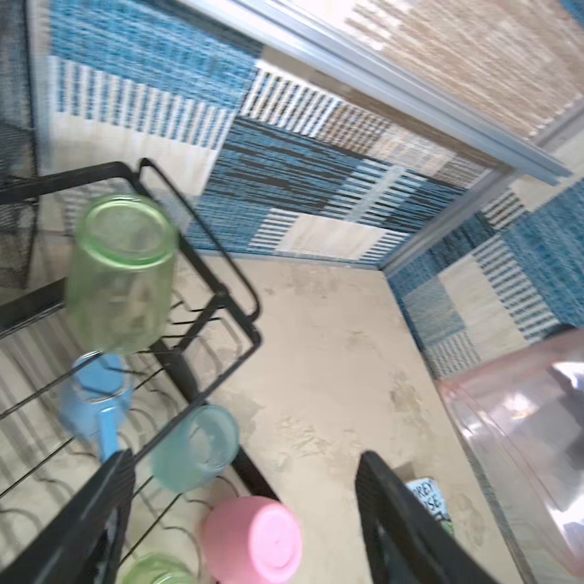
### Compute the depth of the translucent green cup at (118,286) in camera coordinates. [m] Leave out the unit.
0.212

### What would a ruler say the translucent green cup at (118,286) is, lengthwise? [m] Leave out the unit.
0.114

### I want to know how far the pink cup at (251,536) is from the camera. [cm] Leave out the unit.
30.4

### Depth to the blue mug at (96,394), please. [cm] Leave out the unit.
30.1

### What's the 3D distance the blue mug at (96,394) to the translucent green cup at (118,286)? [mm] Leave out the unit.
141

